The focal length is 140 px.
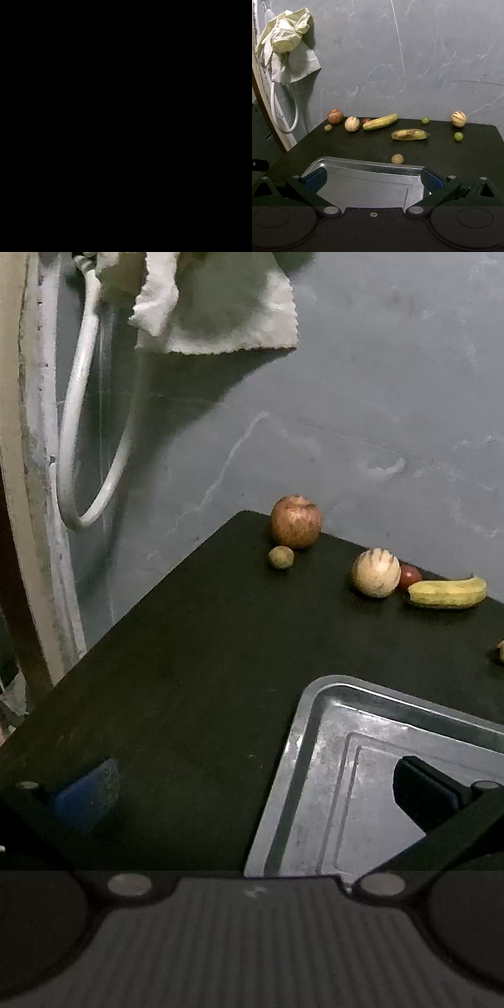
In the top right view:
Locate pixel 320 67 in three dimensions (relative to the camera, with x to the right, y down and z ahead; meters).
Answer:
(-0.241, -0.250, 0.550)

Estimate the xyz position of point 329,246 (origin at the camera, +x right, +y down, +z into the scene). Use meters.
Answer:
(-0.015, 0.038, 0.033)

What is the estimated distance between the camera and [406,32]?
38.0cm

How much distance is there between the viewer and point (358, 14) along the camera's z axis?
388 millimetres

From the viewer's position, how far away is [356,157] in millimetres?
381

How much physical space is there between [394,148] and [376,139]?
0.246 ft

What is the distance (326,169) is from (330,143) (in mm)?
128

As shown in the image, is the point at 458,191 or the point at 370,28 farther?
the point at 370,28

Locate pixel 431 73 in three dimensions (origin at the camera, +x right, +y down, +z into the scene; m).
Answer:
(0.169, -0.167, 0.418)

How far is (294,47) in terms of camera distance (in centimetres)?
44.5

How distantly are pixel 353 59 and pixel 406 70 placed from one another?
7.71 inches

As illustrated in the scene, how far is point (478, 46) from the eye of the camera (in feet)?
1.019

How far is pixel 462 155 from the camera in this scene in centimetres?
31.8

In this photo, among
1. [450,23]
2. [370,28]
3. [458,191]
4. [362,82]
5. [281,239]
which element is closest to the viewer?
[281,239]

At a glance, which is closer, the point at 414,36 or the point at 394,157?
the point at 394,157

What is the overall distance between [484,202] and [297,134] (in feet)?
2.935

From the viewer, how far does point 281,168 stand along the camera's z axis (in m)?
0.381

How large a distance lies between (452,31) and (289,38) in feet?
1.754

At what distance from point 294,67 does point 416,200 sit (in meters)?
0.638

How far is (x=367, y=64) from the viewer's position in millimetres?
481

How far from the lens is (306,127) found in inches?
30.90

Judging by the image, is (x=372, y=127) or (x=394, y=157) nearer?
(x=394, y=157)

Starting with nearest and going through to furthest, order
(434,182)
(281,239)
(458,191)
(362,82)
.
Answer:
(281,239) → (458,191) → (434,182) → (362,82)
